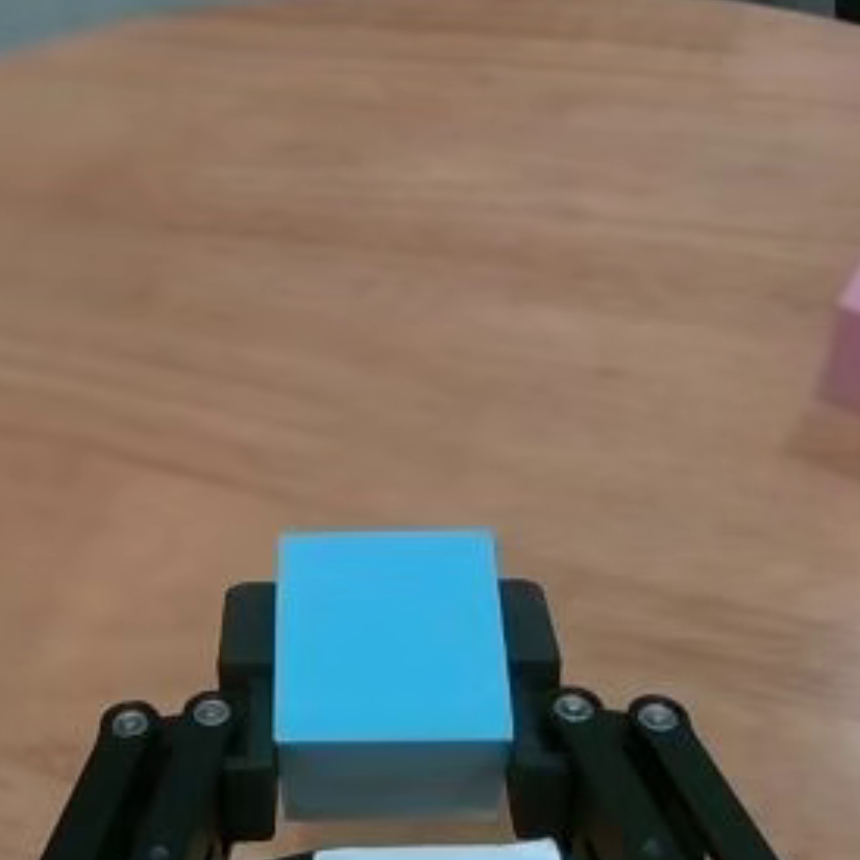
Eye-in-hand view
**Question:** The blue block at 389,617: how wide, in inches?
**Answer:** Roughly 1.1 inches.

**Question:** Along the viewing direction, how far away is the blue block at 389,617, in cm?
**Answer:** Roughly 15.9 centimetres.

